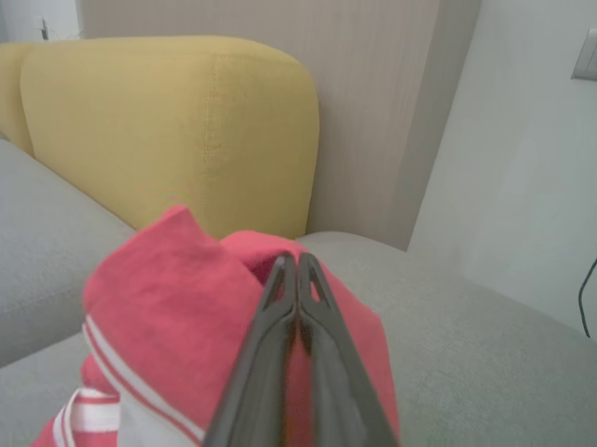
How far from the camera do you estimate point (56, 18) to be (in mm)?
1404

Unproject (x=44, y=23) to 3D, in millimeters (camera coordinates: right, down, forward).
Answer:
(-1325, -1047, 1526)

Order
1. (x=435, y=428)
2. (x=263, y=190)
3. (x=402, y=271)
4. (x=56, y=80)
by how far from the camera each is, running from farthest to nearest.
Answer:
(x=56, y=80)
(x=263, y=190)
(x=402, y=271)
(x=435, y=428)

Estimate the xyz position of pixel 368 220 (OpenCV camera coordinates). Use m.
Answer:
(0.151, -0.008, 0.665)

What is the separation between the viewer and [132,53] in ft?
1.87

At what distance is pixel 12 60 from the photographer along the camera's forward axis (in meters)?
1.13

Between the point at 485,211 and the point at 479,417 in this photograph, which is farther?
the point at 485,211

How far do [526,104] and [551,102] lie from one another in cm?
4.4

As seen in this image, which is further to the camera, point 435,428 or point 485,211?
point 485,211

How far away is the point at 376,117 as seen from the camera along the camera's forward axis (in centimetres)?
59.9

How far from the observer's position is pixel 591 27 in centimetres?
54.1

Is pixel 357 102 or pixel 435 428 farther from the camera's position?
pixel 357 102

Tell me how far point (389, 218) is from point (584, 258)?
0.43 m

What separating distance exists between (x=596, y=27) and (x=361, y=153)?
476 mm

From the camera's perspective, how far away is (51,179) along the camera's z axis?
2.577 ft

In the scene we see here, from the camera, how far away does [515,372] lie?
316 mm

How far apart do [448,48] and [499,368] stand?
0.56 m

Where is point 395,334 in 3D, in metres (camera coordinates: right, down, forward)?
(0.111, 0.129, 0.346)

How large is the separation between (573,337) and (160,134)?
26.55 inches

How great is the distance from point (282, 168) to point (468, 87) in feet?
1.57

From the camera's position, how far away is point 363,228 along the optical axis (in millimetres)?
676

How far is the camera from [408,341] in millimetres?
339

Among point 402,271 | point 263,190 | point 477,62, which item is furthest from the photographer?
point 477,62
